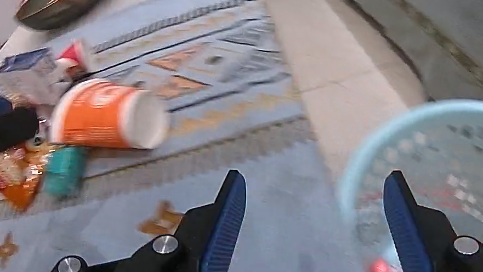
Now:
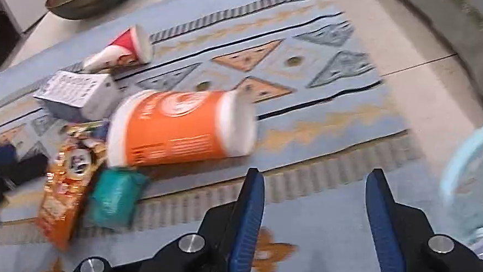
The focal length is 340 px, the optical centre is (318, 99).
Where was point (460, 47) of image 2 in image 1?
[410, 52]
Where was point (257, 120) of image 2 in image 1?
[169, 112]
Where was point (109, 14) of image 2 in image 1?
[70, 25]
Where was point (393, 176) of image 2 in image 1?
[285, 158]
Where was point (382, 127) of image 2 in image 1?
[279, 114]
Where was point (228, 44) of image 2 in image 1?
[163, 48]
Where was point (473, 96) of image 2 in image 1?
[424, 99]
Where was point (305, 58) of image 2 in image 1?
[224, 57]
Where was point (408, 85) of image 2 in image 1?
[358, 90]
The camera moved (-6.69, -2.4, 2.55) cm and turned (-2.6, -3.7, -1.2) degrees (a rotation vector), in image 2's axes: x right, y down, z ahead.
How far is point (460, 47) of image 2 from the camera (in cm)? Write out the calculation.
Same point in image 1: (410, 52)
Lens distortion: too large to triangulate
Depth: about 79.9 cm
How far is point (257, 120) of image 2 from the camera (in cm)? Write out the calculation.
Same point in image 1: (169, 112)
Lens distortion: too large to triangulate
Depth: about 29.9 cm
